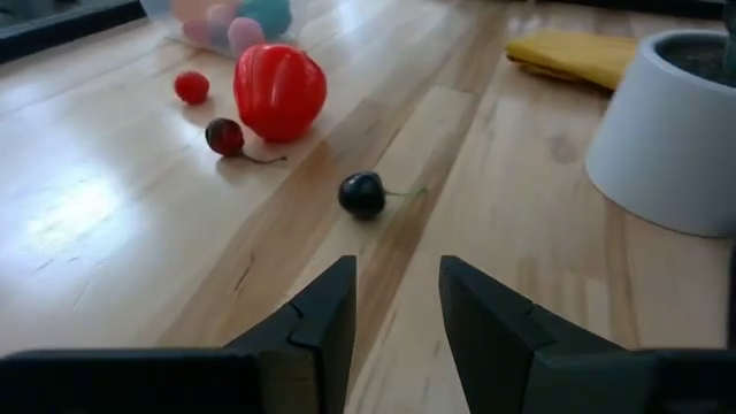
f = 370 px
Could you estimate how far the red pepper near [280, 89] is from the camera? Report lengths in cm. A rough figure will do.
22 cm
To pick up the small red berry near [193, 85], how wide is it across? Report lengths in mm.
25 mm
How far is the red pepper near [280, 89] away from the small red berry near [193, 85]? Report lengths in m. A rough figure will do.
0.10 m
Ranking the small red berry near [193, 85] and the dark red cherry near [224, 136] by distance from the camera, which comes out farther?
The small red berry
